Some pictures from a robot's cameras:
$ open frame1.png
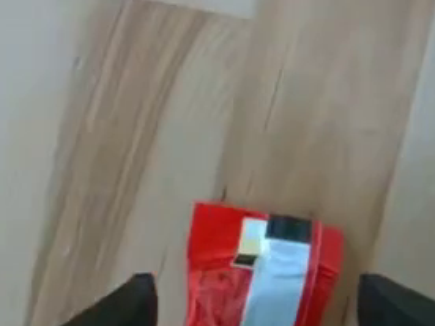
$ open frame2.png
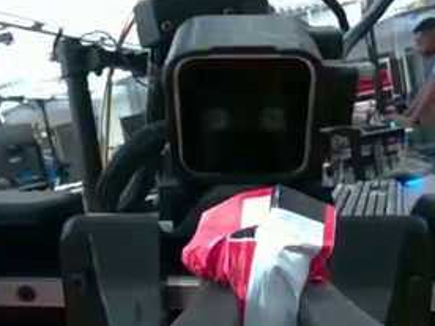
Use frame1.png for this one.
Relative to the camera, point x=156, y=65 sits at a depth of 0.134 m.
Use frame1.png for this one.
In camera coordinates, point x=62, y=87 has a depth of 0.137 m.
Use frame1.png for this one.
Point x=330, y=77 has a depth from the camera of 0.129 m.
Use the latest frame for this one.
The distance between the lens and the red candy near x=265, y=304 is 0.087 m.
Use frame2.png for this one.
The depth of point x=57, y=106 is 4.752 m.
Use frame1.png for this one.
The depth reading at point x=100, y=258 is 0.136 m.
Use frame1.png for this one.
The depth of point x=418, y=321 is 0.079 m.
